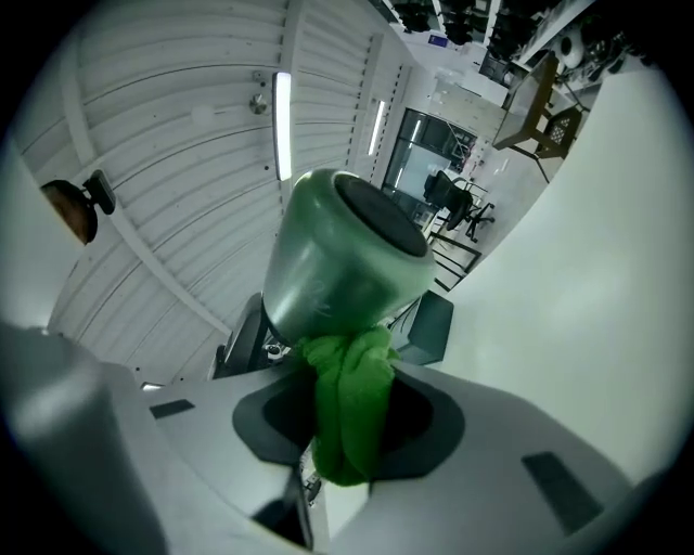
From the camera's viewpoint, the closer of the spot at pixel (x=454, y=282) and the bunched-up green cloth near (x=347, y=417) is the bunched-up green cloth near (x=347, y=417).
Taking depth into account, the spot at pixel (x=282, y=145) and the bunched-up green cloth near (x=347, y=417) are 215cm apart.
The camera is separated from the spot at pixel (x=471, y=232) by 204cm.
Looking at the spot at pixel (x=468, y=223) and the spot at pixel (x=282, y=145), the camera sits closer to the spot at pixel (x=282, y=145).
